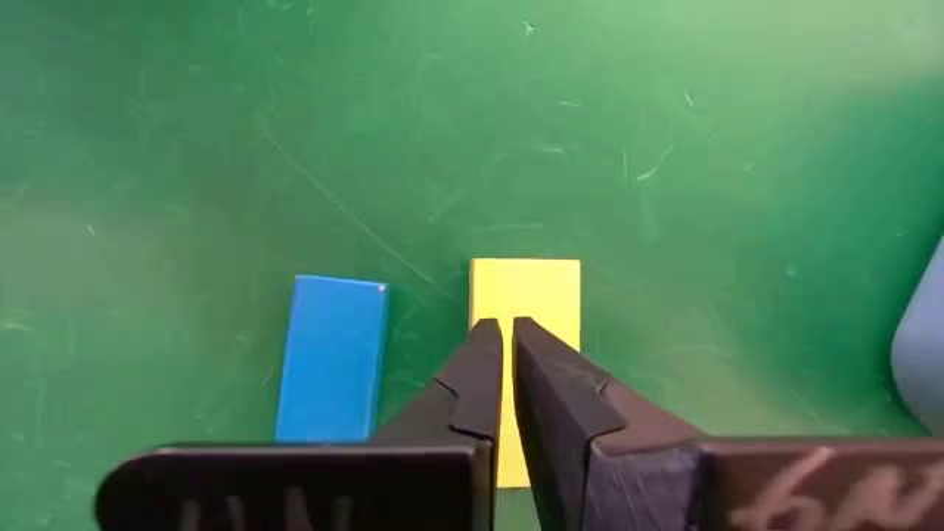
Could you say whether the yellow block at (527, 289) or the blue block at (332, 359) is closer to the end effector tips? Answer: the yellow block
